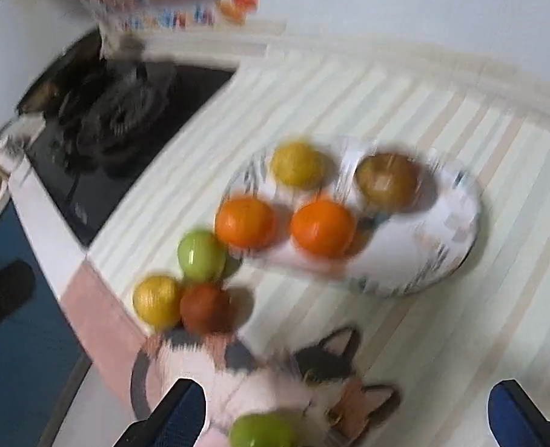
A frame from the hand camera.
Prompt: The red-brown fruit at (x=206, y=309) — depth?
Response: 34.5 cm

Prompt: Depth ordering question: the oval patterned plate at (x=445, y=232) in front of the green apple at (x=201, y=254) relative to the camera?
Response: yep

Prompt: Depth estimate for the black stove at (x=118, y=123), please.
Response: 67.6 cm

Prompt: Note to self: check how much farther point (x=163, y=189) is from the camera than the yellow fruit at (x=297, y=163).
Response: 16.1 cm

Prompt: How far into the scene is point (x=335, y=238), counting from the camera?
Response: 32.7 cm

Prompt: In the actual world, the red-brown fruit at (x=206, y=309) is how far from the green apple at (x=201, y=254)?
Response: 6.2 cm

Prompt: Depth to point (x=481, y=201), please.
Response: 33.4 cm

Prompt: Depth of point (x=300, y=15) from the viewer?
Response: 52.0 cm

